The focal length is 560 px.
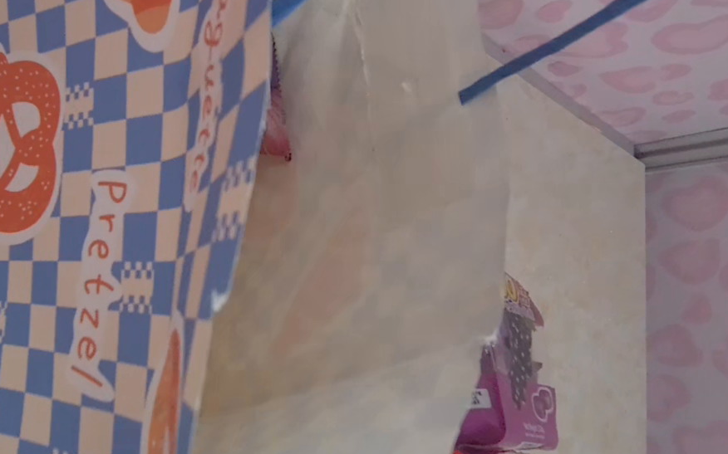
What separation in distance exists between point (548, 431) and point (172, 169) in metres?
0.507

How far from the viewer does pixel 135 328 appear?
0.132 meters

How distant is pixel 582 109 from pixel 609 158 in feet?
0.226

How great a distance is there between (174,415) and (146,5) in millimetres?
99

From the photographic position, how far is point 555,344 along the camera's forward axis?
731mm

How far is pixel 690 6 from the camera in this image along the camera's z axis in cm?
68.1

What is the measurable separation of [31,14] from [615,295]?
31.93 inches

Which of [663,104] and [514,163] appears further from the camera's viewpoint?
[663,104]

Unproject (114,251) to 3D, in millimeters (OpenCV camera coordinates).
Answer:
(-66, 7, 140)

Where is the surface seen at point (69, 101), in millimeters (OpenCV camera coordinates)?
(-85, -35, 146)

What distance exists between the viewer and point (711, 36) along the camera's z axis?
2.393 feet

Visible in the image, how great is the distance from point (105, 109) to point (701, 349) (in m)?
0.932

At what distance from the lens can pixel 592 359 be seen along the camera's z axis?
0.789 m

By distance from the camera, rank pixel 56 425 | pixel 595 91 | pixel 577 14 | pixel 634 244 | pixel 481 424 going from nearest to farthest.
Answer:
pixel 56 425 → pixel 481 424 → pixel 577 14 → pixel 595 91 → pixel 634 244

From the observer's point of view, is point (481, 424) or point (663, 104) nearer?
point (481, 424)

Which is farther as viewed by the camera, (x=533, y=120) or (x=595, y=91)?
(x=595, y=91)

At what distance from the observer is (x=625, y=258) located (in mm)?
880

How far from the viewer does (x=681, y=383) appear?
3.028 feet

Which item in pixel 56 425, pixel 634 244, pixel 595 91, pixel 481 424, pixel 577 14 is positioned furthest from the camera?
pixel 634 244

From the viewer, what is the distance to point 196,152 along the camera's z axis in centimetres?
12.0

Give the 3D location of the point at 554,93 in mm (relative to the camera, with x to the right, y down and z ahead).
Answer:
(223, -160, 822)

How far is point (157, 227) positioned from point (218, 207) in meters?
0.046

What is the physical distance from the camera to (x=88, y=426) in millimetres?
136
